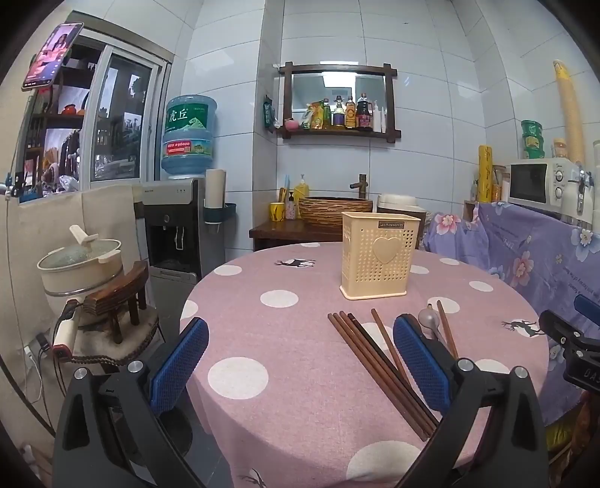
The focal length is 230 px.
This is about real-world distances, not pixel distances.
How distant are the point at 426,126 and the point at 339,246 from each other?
111.8cm

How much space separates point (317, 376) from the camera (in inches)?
9.19

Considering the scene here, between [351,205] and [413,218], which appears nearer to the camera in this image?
[413,218]

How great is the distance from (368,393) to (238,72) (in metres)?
1.37

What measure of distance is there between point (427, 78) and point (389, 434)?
70.80 inches

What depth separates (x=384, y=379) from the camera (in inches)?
8.57

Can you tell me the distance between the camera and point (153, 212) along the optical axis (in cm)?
88.7

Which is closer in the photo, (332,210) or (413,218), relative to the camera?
(413,218)

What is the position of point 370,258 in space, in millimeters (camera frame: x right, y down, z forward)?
(124, 12, 396)

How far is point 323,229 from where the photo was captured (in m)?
1.07

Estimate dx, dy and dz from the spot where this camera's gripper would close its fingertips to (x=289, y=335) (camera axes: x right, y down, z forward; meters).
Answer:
(-0.016, 0.083, 0.181)

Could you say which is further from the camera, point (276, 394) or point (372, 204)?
point (372, 204)

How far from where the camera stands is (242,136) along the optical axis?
1.01 meters

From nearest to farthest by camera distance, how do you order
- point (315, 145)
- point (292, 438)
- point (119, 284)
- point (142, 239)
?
point (292, 438), point (119, 284), point (142, 239), point (315, 145)

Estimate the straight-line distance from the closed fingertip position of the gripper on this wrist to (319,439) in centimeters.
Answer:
13.2

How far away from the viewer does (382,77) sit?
1.12 metres

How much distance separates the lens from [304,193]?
137.0 centimetres

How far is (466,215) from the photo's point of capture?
4.062 ft

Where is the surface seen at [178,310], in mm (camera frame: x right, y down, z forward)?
(-606, 290, 1000)

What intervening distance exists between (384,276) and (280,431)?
0.33m

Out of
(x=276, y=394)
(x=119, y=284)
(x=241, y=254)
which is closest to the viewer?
(x=276, y=394)

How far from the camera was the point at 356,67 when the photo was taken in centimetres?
109.3

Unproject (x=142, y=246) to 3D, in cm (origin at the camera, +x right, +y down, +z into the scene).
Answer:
(-77.1, -2.9, 93.3)

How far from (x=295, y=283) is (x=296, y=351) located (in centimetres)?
22.3

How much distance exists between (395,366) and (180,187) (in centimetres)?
94.2

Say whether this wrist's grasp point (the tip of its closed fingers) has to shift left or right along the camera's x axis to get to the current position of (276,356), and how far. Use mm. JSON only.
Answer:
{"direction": "left", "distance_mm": 30}

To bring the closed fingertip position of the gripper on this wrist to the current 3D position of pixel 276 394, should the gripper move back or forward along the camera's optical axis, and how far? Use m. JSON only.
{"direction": "forward", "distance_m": 0.075}
